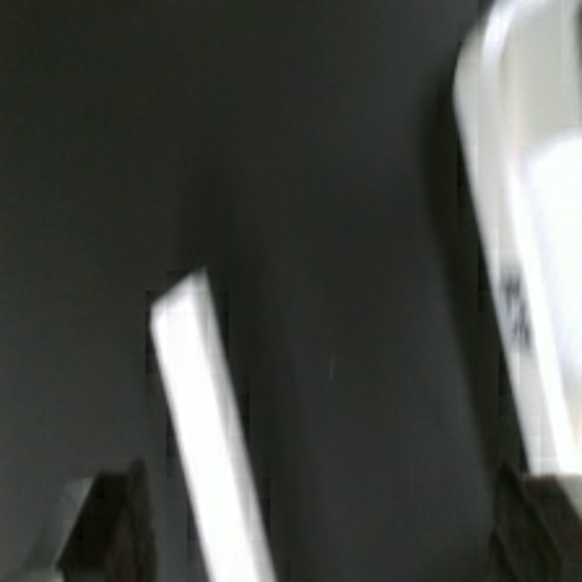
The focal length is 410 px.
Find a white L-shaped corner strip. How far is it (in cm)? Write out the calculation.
Pixel: (185, 328)
Edges: (178, 440), (239, 426)
Apparent span = sqrt((239 - 178)^2 + (440 - 426)^2) = 63 px
Physical span: about 2.8 cm
Distance from the camera = focal length * physical span / apparent span = 410 * 2.8 / 63 = 18.2 cm
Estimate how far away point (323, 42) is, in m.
0.212
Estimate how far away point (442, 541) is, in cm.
22.2
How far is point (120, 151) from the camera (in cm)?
21.3
